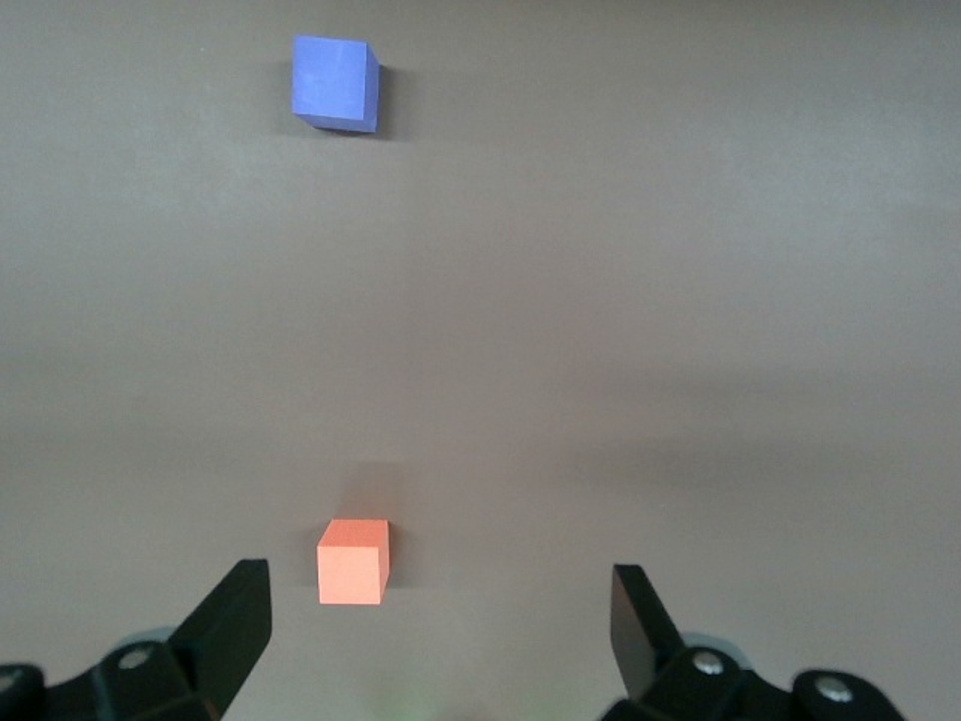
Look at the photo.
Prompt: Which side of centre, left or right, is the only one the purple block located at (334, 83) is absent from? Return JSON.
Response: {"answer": "right"}

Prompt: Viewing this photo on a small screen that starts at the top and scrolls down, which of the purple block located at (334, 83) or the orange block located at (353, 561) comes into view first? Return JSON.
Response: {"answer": "the purple block"}

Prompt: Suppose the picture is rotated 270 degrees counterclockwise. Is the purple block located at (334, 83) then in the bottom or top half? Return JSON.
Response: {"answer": "top"}

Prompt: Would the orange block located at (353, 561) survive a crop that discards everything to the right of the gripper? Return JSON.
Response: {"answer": "yes"}

